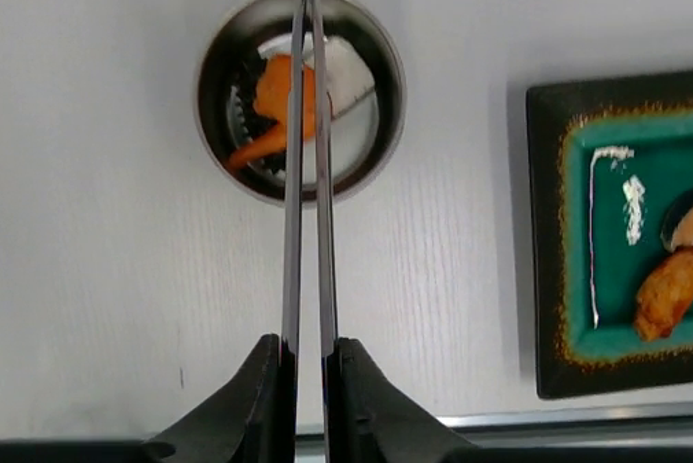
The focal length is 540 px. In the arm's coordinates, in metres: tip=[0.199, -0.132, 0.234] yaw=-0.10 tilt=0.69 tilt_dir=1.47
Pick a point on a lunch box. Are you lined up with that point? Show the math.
Lunch box: pixel (209, 121)
Spot straight below the gripper: (319, 255)
Offset right in the picture: about -0.065 m
Offset up in the picture: about 0.083 m
Picture right, in the arm's axes = (cos(yaw), sin(yaw)) = (cos(-0.10), sin(-0.10)) = (0.995, -0.100)
Picture up, in the arm's axes = (-sin(yaw), cos(yaw)) = (0.100, 0.995)
Move = offset right * picture right + offset up * picture up = -0.065 * (0.995, -0.100) + 0.083 * (0.100, 0.995) = (-0.056, 0.089) m
New position = tip + move = (0.199, -0.132) + (-0.056, 0.089) = (0.143, -0.043) m
Length of the move = sqrt((-0.056)^2 + 0.089^2) = 0.105 m
Lined up (within 0.02 m)? 0.105 >= 0.02, so no
